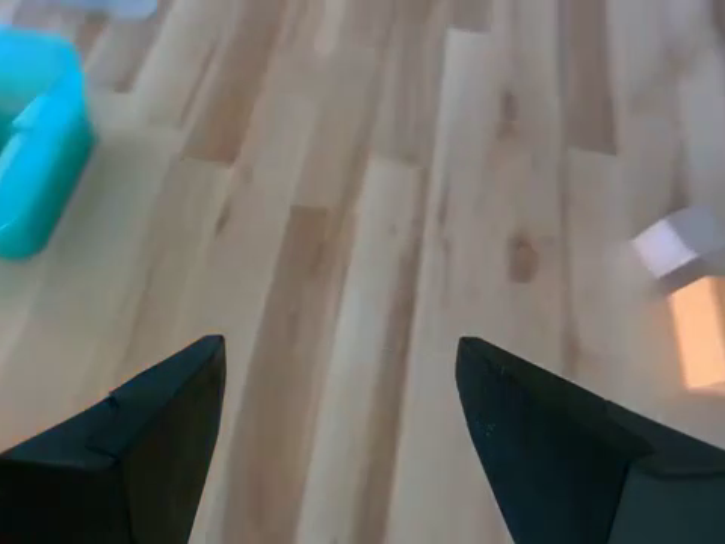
(1) If the image were cropped to keep only x < width / 2, would the pale cube at (675, 244) be cut out?
Solution: yes
(2) If the image is covered over from the bottom upward, is the pale cube at (675, 244) hidden before the orange block at (713, 333)?
Solution: no
